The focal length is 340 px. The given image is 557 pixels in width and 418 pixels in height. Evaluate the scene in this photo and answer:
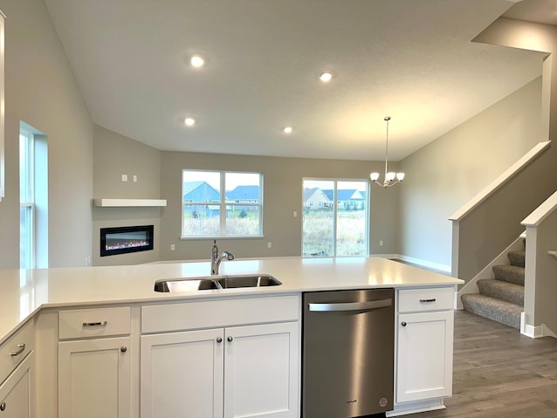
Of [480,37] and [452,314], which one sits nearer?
[452,314]

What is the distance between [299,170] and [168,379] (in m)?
6.33

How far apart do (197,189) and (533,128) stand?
6062 mm

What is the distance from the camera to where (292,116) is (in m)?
5.71

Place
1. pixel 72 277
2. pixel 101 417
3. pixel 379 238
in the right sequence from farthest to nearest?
pixel 379 238
pixel 72 277
pixel 101 417

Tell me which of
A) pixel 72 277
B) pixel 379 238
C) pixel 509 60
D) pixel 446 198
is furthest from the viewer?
pixel 379 238

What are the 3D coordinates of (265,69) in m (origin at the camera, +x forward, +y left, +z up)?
(4.41, 0.16, 1.80)

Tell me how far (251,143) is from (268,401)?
5.45 meters

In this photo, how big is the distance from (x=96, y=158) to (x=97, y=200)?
688mm

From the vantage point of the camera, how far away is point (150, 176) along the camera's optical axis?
6.68m

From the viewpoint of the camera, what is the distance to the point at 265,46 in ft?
13.2

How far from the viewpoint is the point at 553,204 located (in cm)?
353

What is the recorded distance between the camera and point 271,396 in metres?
1.90

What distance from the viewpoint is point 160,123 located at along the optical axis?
571cm

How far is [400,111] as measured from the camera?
19.0ft

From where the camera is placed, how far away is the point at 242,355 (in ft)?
6.05

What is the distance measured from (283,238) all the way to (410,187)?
3.22 metres

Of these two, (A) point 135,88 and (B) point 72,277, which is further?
(A) point 135,88

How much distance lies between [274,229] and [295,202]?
29.9 inches

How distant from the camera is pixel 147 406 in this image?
1.72 meters

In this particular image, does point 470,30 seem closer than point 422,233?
Yes

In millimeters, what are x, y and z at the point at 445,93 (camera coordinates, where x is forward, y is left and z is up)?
(5397, -2630, 1813)

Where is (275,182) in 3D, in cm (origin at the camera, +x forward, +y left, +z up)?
(760, 7, 58)
